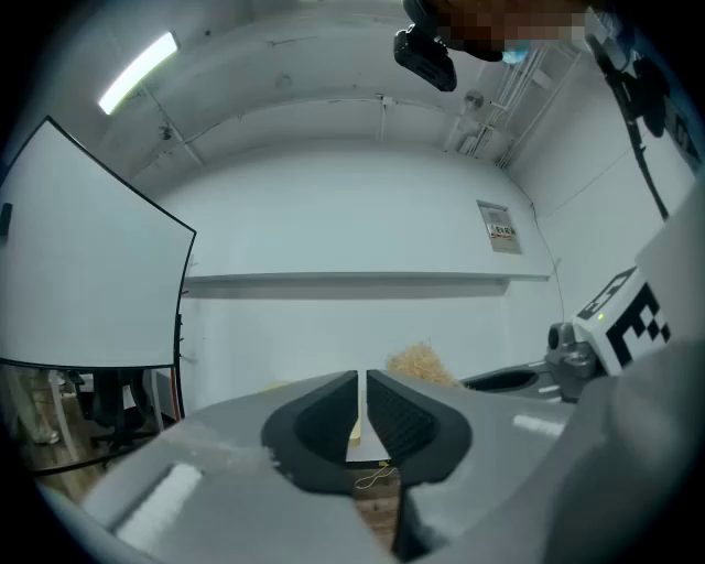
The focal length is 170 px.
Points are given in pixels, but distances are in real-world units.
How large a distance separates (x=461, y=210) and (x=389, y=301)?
3.125 ft

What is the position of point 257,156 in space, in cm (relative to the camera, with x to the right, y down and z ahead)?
(-101.3, -132.9, 132.2)

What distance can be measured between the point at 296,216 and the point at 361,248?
54.9 cm

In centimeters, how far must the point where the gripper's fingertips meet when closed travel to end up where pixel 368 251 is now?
100.1

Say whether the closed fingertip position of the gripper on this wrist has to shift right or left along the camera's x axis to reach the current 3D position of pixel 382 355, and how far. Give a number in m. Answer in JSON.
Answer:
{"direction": "right", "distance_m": 0.179}

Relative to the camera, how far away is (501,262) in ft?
3.48

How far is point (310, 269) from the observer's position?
1051 millimetres

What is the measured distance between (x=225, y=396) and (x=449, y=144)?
122.97 inches

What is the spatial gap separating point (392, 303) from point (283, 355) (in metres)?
0.85

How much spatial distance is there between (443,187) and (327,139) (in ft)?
4.01

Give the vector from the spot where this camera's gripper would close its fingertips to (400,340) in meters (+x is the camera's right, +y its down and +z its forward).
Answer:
(0.301, 0.329, 0.968)

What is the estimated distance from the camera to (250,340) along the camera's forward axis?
1091mm

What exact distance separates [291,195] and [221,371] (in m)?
1.53

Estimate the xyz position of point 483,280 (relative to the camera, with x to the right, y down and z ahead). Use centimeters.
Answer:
(104.7, -3.7, 116.5)

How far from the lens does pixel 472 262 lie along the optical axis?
1.06m

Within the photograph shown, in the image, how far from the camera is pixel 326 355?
107.2cm

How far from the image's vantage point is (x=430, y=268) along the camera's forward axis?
1045 millimetres

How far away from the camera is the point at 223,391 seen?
99.5 cm

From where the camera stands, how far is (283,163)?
127.9cm

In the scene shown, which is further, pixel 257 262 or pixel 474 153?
pixel 474 153

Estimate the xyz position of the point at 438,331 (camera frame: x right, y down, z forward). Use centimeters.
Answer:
(59.7, 32.9, 108.7)

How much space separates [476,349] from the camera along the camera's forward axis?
1.05 m

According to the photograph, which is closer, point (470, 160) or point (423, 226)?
point (423, 226)

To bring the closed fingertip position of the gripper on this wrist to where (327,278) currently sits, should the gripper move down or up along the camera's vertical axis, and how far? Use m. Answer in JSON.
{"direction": "up", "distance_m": 0.102}

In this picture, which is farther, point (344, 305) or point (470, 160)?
point (470, 160)
